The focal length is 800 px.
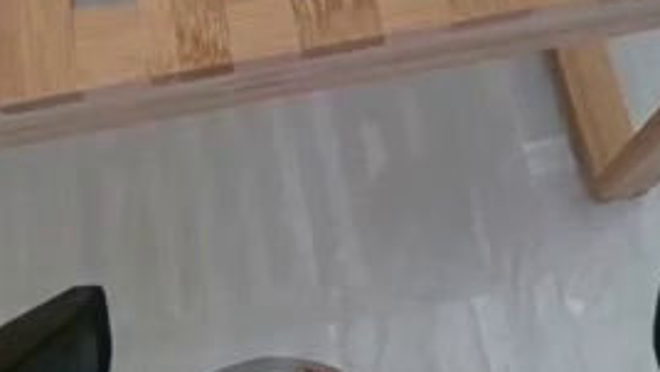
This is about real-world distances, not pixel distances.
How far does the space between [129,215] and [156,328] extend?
0.149 feet

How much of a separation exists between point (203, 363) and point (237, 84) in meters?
0.163

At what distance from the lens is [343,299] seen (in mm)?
291

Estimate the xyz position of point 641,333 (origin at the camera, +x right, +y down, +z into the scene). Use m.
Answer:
(0.110, 0.052, 0.286)

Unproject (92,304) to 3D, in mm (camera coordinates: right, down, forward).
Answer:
(-29, 14, 97)

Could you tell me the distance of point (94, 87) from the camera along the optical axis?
0.139 m

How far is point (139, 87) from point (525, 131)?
8.06 inches

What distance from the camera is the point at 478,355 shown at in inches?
11.17

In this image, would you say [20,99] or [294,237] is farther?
[294,237]

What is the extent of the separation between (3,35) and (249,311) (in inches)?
6.64

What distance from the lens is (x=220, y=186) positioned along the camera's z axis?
0.307 metres

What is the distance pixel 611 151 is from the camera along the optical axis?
11.70 inches

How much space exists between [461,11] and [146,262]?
18.9cm

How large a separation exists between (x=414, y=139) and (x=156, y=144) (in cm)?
10.1

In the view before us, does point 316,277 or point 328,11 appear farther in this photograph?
point 316,277

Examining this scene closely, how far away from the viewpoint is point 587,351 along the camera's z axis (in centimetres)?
28.4

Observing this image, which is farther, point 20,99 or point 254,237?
point 254,237

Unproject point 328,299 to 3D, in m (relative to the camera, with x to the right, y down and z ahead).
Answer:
(-0.001, 0.041, 0.291)

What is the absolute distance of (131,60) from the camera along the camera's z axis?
0.140 m

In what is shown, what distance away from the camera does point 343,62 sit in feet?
0.478

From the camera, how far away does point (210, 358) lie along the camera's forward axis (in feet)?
0.933
